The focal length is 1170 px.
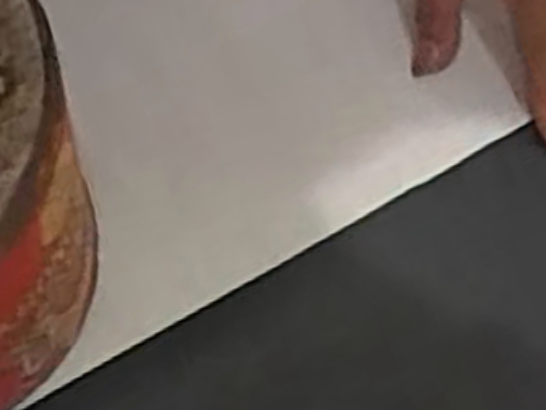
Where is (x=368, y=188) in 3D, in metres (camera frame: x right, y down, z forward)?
(0.043, -0.008, 0.537)

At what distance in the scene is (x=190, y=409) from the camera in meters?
0.497

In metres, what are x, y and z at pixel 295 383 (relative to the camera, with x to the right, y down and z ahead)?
(0.009, 0.074, 0.502)

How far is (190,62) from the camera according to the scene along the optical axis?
0.554m

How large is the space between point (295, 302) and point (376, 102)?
108 mm

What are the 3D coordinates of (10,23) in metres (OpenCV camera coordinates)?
(-0.086, -0.060, 0.377)

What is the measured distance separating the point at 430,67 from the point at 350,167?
0.066 meters

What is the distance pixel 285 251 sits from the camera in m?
0.522

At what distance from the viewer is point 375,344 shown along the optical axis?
1.654 ft

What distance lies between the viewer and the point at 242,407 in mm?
499

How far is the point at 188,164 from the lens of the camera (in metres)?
0.531

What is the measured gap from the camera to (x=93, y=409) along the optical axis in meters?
0.489

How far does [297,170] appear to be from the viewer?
53.6 cm

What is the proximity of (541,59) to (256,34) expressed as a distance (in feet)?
0.431

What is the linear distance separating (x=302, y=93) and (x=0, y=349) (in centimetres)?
20.5

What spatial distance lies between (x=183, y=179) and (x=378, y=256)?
9.2 centimetres

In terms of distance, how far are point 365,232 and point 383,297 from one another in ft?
0.097

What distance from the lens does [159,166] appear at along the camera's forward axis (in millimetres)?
529
